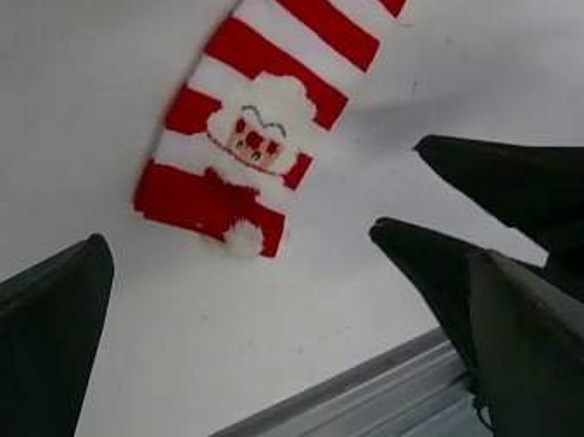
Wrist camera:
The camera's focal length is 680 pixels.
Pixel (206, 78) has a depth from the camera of 27 centimetres.
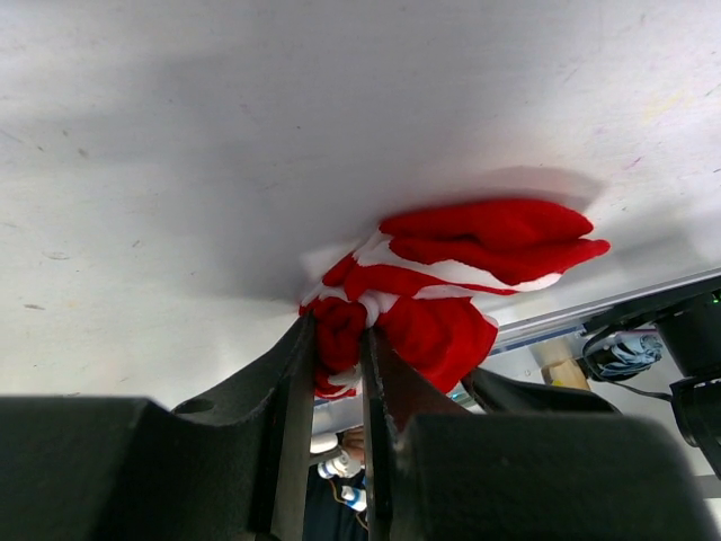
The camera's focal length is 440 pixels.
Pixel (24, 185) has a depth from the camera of 7 centimetres.
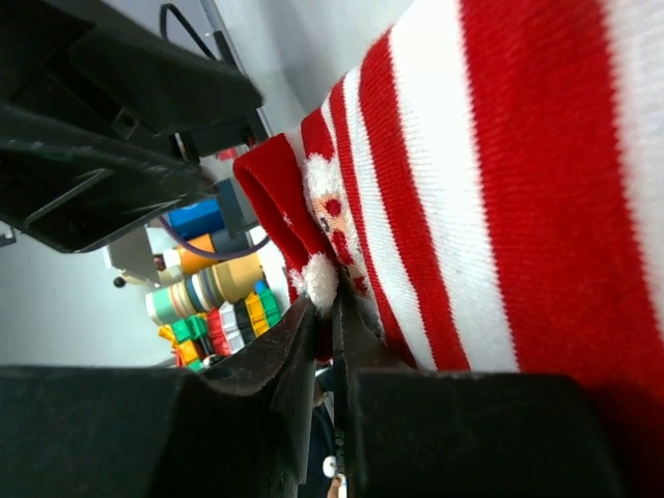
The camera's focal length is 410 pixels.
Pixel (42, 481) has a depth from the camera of 3 centimetres.
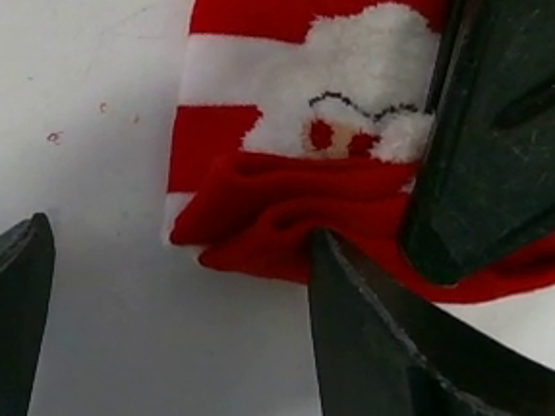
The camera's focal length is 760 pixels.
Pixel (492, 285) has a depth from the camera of 18 centimetres.
